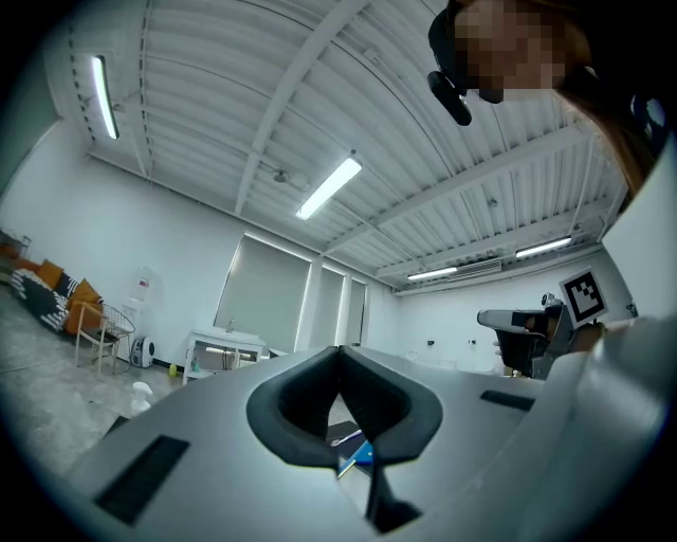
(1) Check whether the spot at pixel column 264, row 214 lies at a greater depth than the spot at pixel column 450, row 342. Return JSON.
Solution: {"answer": false}
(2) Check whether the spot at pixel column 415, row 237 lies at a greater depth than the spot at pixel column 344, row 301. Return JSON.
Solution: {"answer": false}
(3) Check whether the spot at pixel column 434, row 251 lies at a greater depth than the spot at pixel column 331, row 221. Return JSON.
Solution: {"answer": true}
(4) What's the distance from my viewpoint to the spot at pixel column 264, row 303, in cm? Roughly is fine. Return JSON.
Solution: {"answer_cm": 335}
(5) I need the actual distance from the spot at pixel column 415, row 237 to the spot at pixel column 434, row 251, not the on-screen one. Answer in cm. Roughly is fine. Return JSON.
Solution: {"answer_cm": 86}
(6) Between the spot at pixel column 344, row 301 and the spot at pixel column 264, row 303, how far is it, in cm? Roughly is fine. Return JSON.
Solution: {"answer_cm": 222}
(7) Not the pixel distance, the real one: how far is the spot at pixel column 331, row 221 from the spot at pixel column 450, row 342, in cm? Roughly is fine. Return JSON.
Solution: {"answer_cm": 500}
